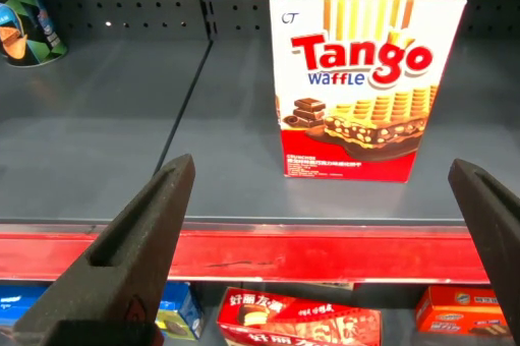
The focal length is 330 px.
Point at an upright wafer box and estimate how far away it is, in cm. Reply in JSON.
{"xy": [366, 85], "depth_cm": 19.7}
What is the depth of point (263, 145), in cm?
28.9
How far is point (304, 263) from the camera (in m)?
0.233
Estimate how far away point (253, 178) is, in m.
0.264
